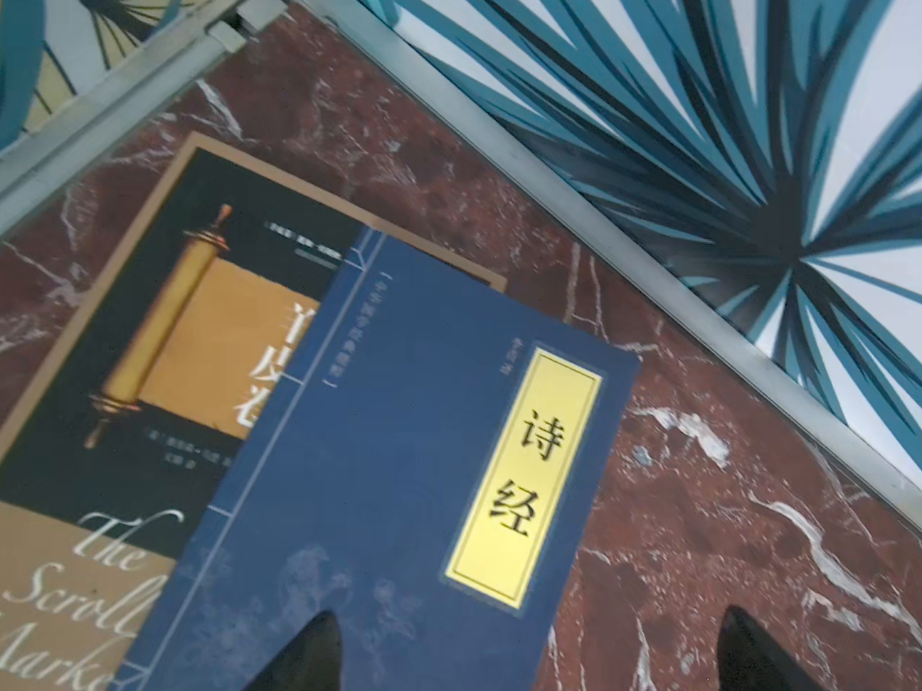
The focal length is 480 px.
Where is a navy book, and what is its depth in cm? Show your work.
Pixel: (399, 508)
Edges: (225, 477), (547, 634)
Size in the image = sqrt((547 - 225)^2 + (634 - 477)^2) = 358 px
Real size: about 13.0 cm
Depth = focal length * real size / size in the image = 480 * 13.0 / 358 = 17.4 cm
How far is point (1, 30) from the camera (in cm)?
20.6
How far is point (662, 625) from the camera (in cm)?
22.5
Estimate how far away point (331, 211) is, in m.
0.207
